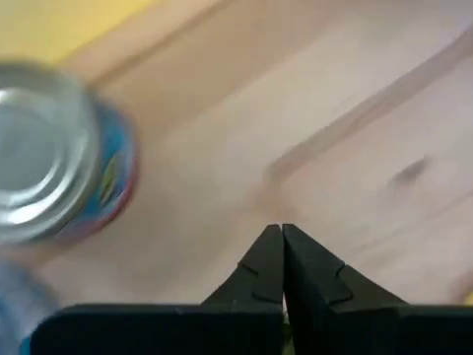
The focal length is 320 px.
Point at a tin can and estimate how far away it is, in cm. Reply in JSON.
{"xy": [36, 149], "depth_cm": 13.4}
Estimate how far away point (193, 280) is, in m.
0.171
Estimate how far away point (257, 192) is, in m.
0.175
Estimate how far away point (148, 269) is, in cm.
17.1
